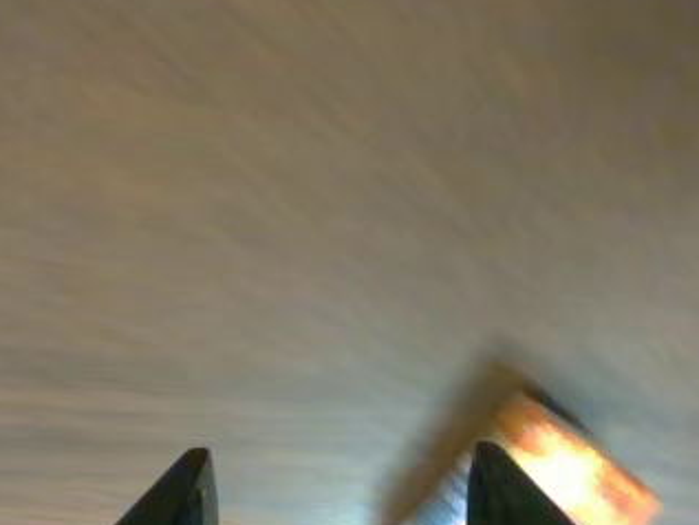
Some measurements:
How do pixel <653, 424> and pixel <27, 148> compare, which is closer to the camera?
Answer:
pixel <27, 148>
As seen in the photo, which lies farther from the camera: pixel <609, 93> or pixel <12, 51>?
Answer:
pixel <609, 93>
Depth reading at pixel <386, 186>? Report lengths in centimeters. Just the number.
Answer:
20.9
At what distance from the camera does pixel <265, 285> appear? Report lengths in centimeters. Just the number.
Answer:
20.8
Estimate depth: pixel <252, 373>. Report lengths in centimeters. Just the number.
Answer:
21.4
